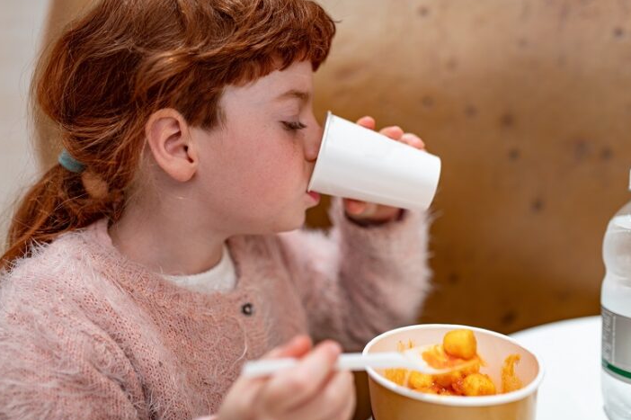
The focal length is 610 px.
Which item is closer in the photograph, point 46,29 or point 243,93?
point 243,93

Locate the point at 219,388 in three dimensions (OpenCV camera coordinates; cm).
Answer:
(-12, 23, 78)

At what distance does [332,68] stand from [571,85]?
42 cm

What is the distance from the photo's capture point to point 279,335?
36.6 inches

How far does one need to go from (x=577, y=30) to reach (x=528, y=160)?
0.76 ft

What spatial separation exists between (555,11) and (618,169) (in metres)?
0.29

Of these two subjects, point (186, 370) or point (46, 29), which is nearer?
point (186, 370)

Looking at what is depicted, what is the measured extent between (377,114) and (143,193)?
50 centimetres

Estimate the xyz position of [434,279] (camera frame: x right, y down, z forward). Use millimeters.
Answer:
(228, 133, 1168)

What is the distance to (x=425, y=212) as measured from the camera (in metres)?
1.09

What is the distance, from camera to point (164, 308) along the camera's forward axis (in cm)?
75

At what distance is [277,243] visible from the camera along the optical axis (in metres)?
1.03

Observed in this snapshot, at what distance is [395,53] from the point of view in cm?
112

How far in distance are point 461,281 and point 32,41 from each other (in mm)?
1080

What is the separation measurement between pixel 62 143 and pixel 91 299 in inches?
8.7

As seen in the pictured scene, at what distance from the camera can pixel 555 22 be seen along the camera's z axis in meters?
1.05

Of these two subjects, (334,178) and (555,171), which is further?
(555,171)

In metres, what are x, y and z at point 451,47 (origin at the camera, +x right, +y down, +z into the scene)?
(0.24, -0.29, 1.09)

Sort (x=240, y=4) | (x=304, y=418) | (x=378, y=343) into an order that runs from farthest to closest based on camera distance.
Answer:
(x=240, y=4)
(x=378, y=343)
(x=304, y=418)

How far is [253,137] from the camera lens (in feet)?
2.44

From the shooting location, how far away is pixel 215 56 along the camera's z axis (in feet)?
2.26

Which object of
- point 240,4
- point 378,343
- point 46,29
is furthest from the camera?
point 46,29

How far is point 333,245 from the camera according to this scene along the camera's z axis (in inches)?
43.4
